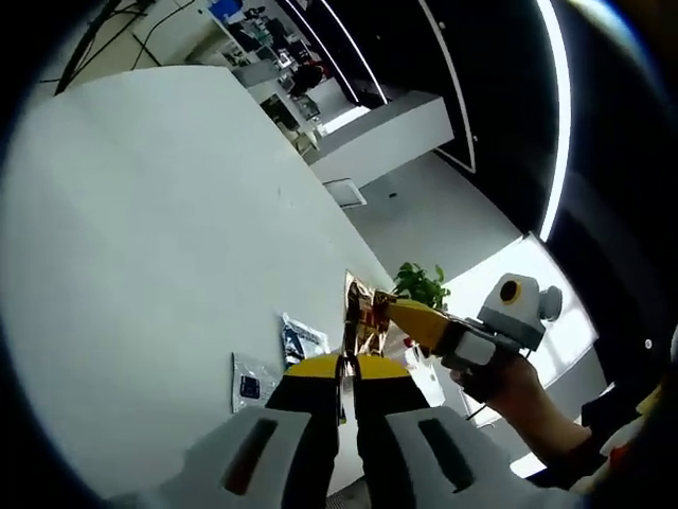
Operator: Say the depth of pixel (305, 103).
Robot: 11 ft
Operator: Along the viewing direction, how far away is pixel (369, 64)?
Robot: 12 ft
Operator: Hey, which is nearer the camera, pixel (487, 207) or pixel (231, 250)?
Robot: Pixel (231, 250)
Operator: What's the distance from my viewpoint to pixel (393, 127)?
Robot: 8 ft
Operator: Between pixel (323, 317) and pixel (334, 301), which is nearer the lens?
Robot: Pixel (323, 317)
